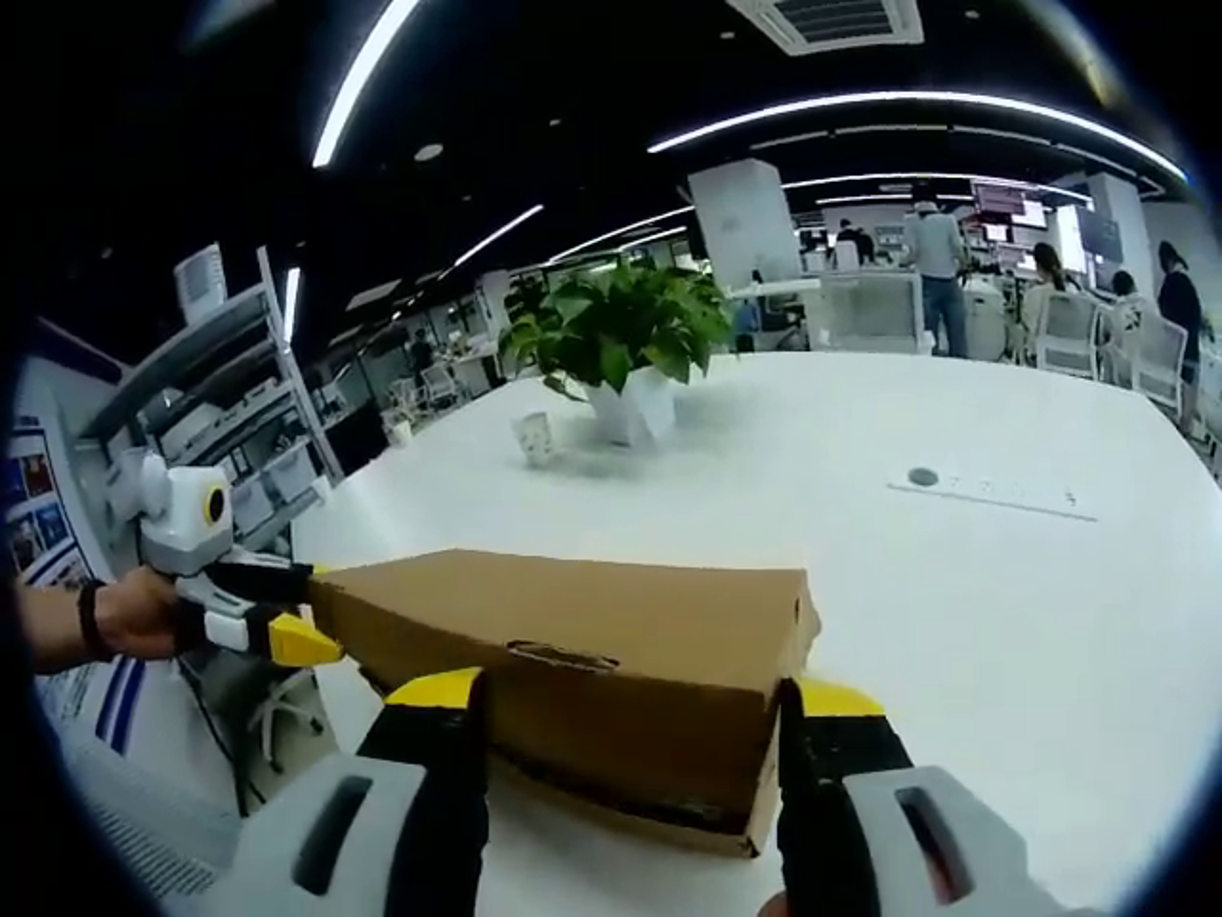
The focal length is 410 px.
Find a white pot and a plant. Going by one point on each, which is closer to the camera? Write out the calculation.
White pot: at (634, 419), depth ≈ 66.3 cm
Plant: at (634, 316), depth ≈ 56.6 cm
Depths: 56.6 < 66.3
Closer to the camera: plant
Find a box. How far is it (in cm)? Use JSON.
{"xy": [634, 673], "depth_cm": 9.4}
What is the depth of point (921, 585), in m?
0.271
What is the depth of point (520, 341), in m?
0.595
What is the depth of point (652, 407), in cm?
66.7
